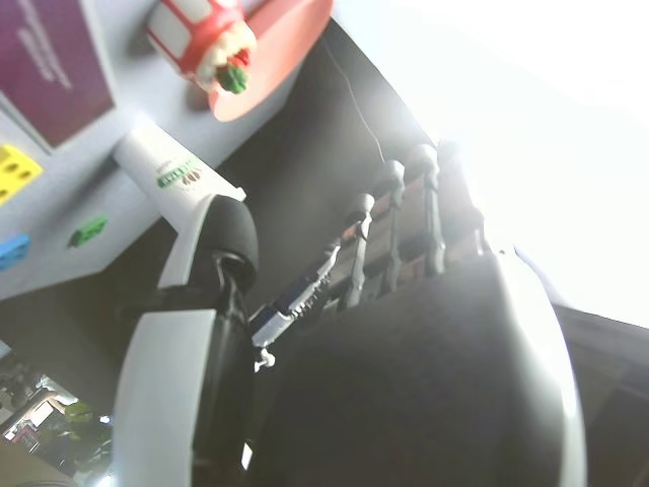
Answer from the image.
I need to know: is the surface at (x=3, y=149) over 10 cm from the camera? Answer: yep
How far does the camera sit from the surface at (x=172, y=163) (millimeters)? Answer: 333 mm
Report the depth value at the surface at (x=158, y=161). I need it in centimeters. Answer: 33 cm
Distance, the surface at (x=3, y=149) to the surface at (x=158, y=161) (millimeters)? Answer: 131 mm
